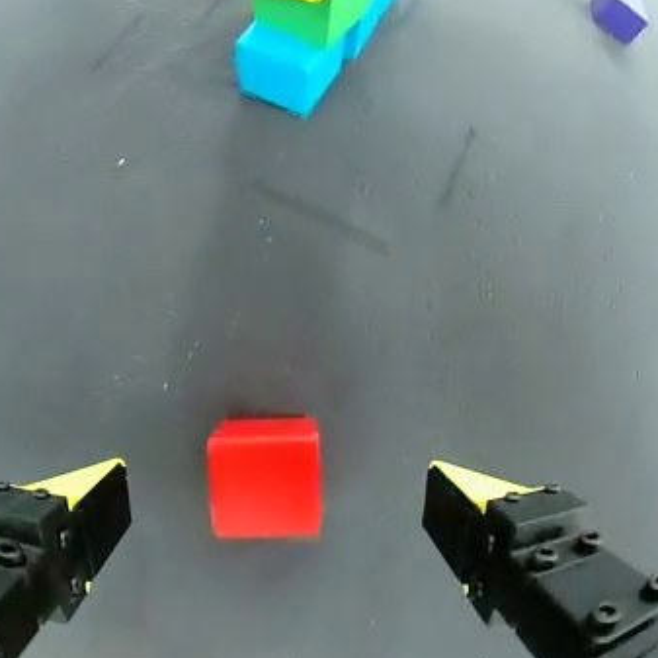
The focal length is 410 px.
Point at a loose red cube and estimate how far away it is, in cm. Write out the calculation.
Pixel: (264, 475)
Opposite edges: (207, 477), (323, 477)
Apparent span = 323 − 207 = 116 px
Physical span ≈ 3.1 cm
Depth = focal length × physical span / apparent span = 410 × 3.1 / 116 = 11.0 cm
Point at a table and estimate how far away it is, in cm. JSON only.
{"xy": [20, 270], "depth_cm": 14.4}
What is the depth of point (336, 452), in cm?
13.3
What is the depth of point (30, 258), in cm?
14.4
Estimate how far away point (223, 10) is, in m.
0.154
